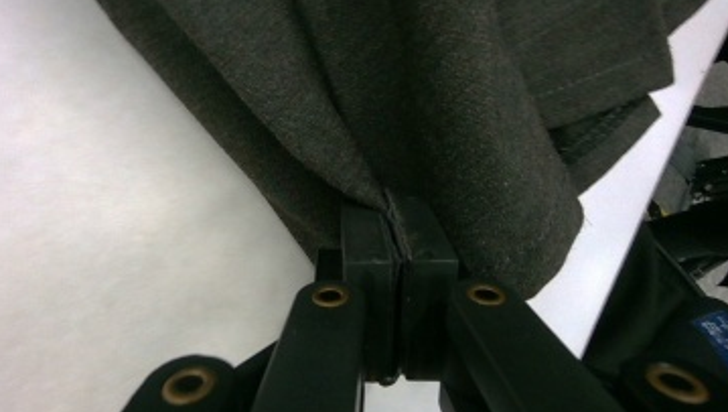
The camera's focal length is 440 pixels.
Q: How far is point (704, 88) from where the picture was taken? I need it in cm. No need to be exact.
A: 133cm
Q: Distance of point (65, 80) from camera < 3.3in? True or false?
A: false
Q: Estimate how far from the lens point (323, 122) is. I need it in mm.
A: 95mm
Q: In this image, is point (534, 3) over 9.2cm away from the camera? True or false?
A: true
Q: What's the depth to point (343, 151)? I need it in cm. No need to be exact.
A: 10cm
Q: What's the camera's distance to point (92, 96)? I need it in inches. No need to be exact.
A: 4in
